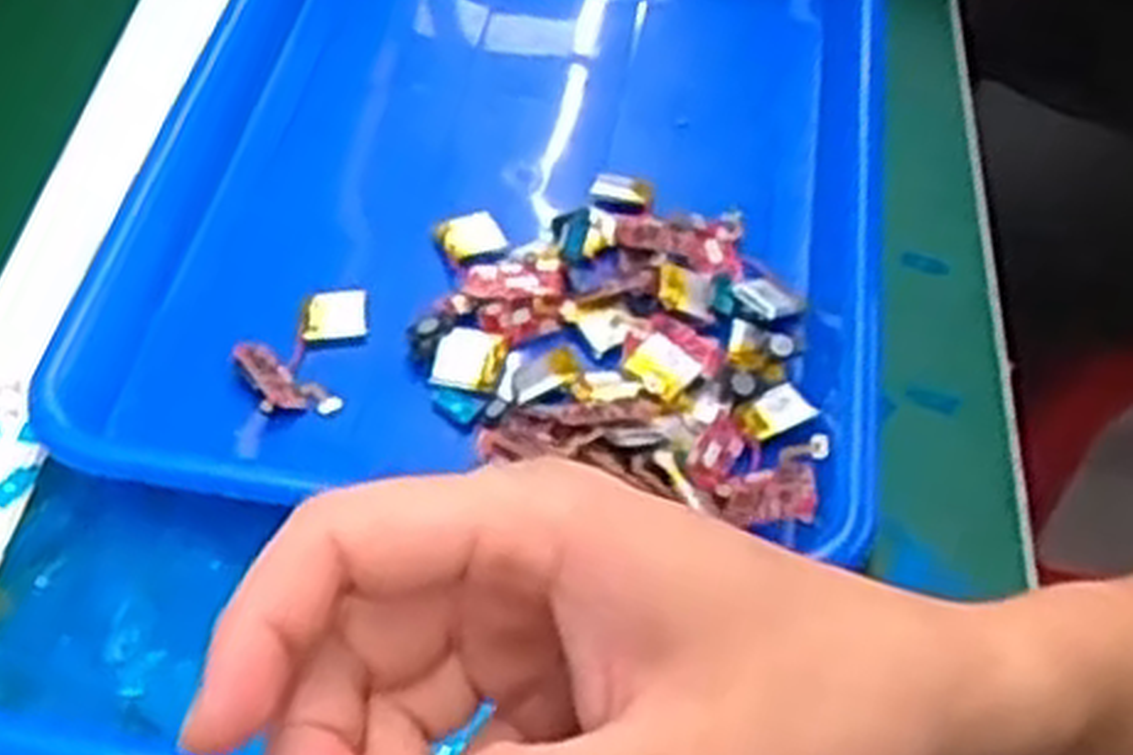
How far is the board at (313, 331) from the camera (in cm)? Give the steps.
Edge pixels: (241, 341), (359, 340)
True size ≈ 3.9 cm
Size in pixels = √((359 − 241)² + (341 − 340)²) = 118 px
Focal length ≈ 1430 px
Distance from the camera = focal length × true size / size in pixels = 1430 × 3.9 / 118 = 47.3 cm
